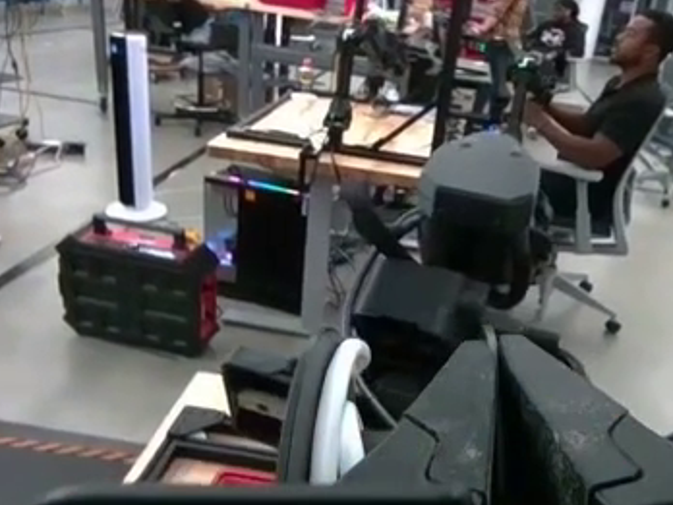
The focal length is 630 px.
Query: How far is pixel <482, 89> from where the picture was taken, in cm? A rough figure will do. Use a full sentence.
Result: In camera coordinates, pixel <482, 89> has a depth of 320 cm.
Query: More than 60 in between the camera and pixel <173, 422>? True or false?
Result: False
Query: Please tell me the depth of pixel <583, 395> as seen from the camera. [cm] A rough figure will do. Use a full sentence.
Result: Pixel <583, 395> lies at roughly 8 cm from the camera.
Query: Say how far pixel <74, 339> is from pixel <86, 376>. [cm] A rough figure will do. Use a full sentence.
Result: Pixel <74, 339> and pixel <86, 376> are 25 cm apart.
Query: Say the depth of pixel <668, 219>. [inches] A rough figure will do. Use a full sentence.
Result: The distance from the camera to pixel <668, 219> is 165 in.
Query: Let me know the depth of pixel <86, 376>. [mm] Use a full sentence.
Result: In camera coordinates, pixel <86, 376> has a depth of 2286 mm.
